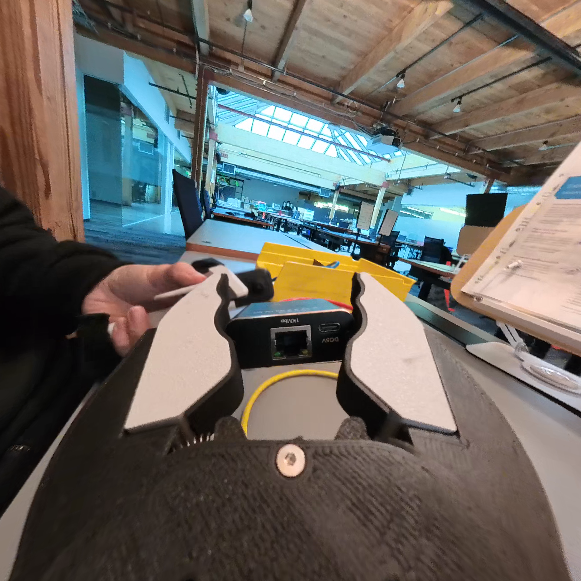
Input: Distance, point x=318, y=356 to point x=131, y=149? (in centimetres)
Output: 644.6 cm
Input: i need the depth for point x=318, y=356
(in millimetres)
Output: 106 mm
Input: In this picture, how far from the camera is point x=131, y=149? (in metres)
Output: 4.905 m
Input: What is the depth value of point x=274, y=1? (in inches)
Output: 124.2 in
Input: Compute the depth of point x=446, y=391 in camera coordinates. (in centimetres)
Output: 6.8 cm
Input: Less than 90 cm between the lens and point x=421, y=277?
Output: no
